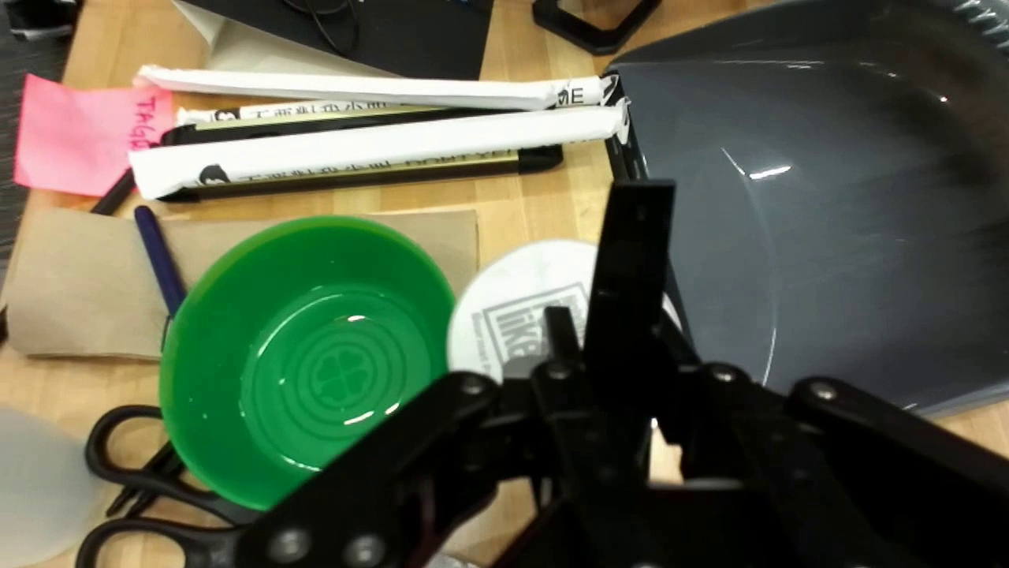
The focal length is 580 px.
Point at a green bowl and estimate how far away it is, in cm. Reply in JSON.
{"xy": [340, 371], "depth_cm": 27.0}
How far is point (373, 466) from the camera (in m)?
0.094
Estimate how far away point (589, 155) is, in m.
0.329
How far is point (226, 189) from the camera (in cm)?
31.2
